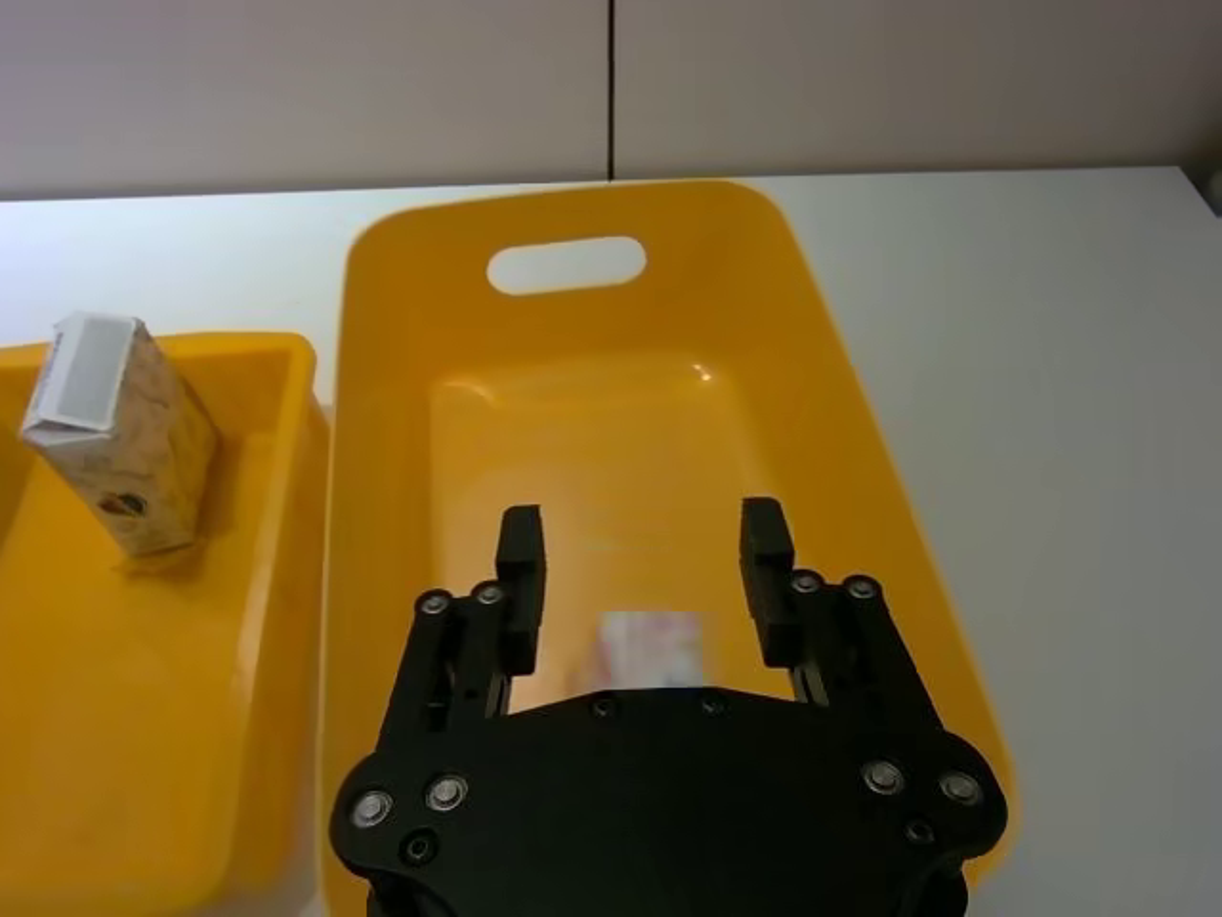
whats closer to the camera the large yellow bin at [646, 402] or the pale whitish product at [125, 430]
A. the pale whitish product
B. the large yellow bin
A
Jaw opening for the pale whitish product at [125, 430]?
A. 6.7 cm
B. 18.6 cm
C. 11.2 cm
A
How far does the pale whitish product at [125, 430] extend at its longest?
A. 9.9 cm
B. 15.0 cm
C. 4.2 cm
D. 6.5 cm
A
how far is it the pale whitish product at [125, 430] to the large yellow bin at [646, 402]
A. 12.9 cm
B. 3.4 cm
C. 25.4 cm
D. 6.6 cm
C
